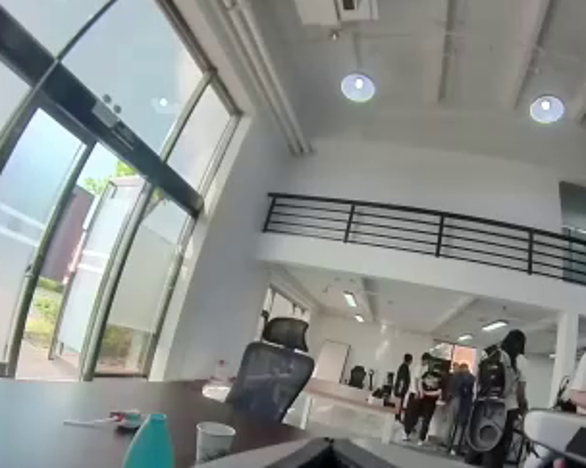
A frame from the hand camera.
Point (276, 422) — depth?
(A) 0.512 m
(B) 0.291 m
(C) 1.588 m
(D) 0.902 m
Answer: (D) 0.902 m
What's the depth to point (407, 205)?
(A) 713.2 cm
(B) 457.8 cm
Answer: (B) 457.8 cm
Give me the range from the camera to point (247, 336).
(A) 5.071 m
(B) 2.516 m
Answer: (A) 5.071 m
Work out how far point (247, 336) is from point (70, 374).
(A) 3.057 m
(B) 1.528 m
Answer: (A) 3.057 m
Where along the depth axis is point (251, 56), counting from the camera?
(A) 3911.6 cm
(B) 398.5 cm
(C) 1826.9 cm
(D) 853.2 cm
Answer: (B) 398.5 cm
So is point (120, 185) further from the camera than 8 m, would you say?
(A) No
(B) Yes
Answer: (A) No
